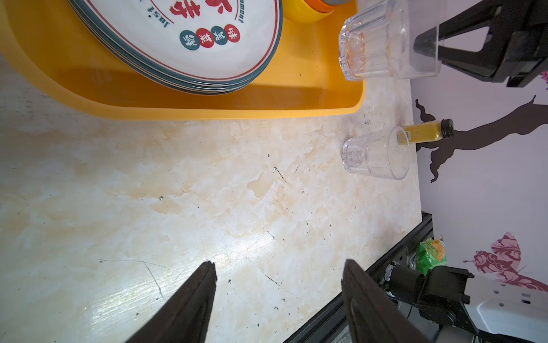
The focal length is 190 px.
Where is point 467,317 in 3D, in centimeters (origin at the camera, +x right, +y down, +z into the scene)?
(30.3, 23.1, 30.5)

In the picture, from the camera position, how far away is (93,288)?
166mm

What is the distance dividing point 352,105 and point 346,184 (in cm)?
15.6

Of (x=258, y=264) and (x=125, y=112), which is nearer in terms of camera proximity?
(x=125, y=112)

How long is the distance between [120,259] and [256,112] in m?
0.18

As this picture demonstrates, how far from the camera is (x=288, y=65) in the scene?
298 millimetres

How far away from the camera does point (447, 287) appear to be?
345 millimetres

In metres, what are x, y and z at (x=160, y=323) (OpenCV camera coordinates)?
(-0.036, 0.046, 0.059)

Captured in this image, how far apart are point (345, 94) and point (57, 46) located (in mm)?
326

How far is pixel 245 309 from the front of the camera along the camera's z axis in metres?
0.25

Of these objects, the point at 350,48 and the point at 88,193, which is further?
the point at 350,48

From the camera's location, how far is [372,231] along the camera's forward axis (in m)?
0.43

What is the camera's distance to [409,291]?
0.39 m

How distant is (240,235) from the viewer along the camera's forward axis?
24.6cm

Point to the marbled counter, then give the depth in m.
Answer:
[207, 193], 0.224 m

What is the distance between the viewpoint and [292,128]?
0.30 metres

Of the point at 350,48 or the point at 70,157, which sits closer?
the point at 70,157

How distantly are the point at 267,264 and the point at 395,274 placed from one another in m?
0.33
